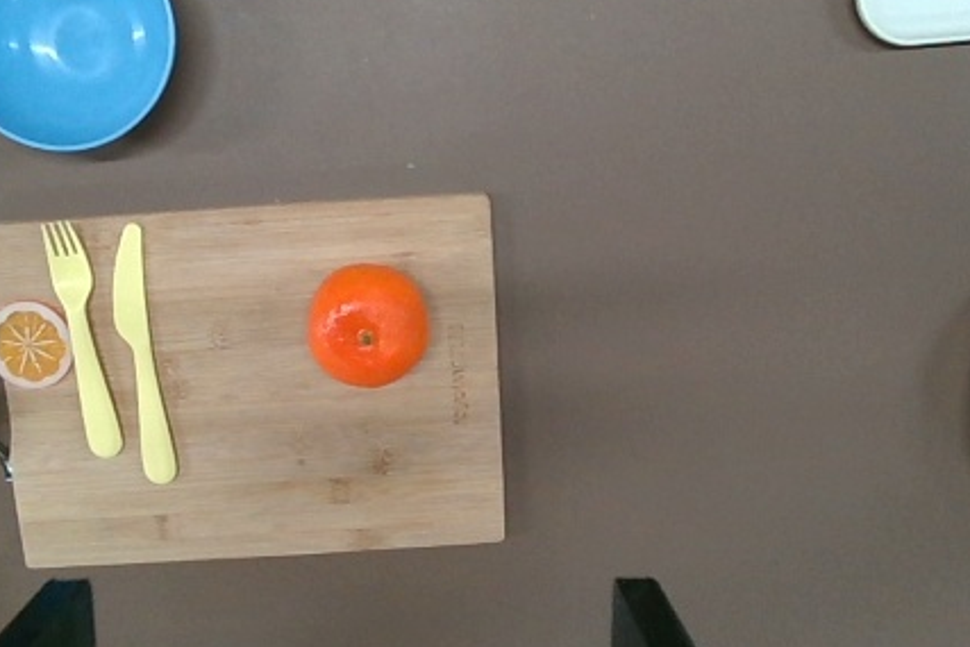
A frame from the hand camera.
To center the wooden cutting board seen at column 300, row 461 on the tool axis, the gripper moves 0.064 m left and 0.105 m down.
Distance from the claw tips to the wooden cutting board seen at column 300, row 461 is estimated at 0.435 m.
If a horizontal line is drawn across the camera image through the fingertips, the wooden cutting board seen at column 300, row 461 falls above it.
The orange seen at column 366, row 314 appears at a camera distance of 0.513 m.
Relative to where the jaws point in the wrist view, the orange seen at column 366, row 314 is 0.004 m up.
